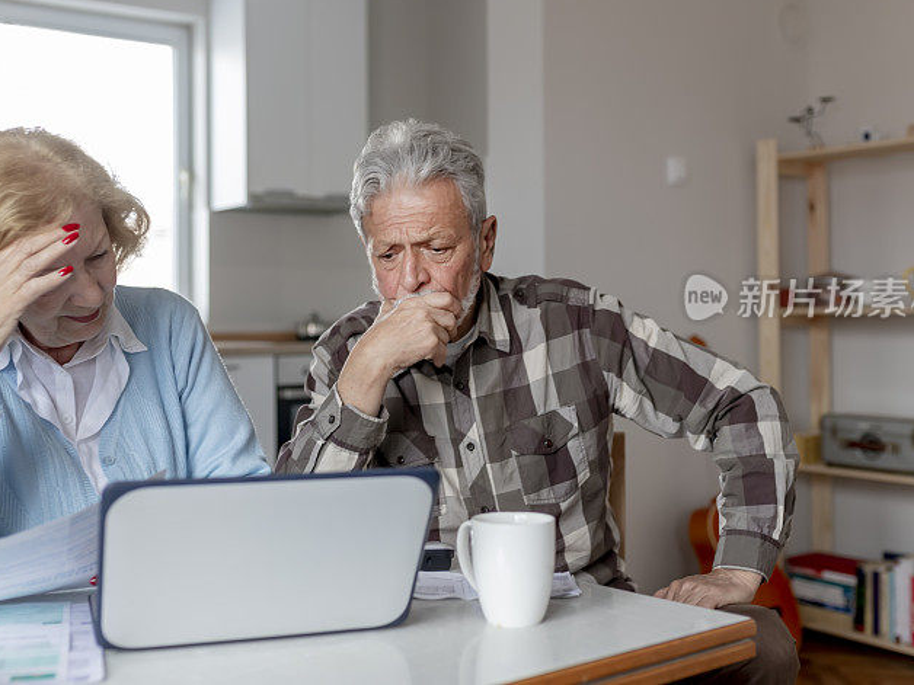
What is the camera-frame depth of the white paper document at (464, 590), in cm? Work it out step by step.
Opposite edges: (415, 585), (579, 585)
Physical size across the line of sight ≈ 16.9 cm
Size in the image = 579 − 415 = 164 px
Focal length ≈ 1090 px
Distance from the camera = focal length × physical size ÷ size in the image = 1090 × 16.9 ÷ 164 = 112.3 cm
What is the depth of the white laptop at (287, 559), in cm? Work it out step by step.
Opposite edges: (99, 568), (424, 552)
Physical size across the line of sight ≈ 27.0 cm
Size in the image = √((424 − 99)² + (568 − 552)²) = 325 px
Distance from the camera = focal length × physical size ÷ size in the image = 1090 × 27.0 ÷ 325 = 90.6 cm
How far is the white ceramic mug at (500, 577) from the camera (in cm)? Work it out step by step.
Opposite edges: (506, 511), (506, 628)
Physical size across the line of sight ≈ 10.6 cm
Size in the image = 628 − 511 = 117 px
Distance from the camera = focal length × physical size ÷ size in the image = 1090 × 10.6 ÷ 117 = 98.8 cm
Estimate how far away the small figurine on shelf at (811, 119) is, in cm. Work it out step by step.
Opposite edges: (790, 124), (834, 95)
Physical size across the line of sight ≈ 18.3 cm
Size in the image = √((834 − 790)² + (124 − 95)²) = 53 px
Distance from the camera = focal length × physical size ÷ size in the image = 1090 × 18.3 ÷ 53 = 376.4 cm
